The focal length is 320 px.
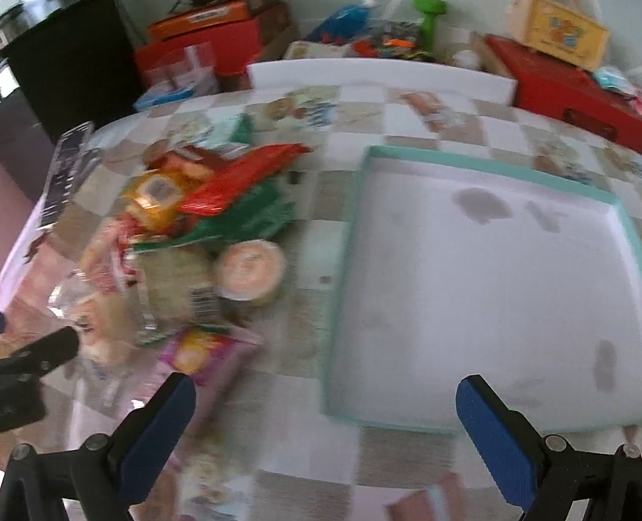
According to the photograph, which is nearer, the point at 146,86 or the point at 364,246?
the point at 364,246

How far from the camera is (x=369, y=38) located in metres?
0.528

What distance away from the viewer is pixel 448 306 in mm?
209

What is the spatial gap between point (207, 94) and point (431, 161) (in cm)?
46.6

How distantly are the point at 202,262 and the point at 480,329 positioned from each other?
198 mm

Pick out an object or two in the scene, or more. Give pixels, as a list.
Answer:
- shallow teal-rimmed tray (635, 251)

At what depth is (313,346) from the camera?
0.681 ft

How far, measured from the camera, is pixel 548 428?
0.487 ft

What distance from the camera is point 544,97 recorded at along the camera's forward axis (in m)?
0.380

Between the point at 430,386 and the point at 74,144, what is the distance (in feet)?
1.729

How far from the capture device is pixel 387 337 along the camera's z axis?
203mm

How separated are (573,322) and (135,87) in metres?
0.840

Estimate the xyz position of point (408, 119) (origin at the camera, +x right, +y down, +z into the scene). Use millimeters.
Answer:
(103, -170, 339)

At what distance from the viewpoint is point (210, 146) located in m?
0.300

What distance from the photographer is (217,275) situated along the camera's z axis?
0.205 m

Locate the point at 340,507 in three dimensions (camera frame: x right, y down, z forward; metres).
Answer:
(0.012, 0.147, 0.146)

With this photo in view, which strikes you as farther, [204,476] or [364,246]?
[364,246]

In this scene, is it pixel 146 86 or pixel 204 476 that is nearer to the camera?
pixel 204 476
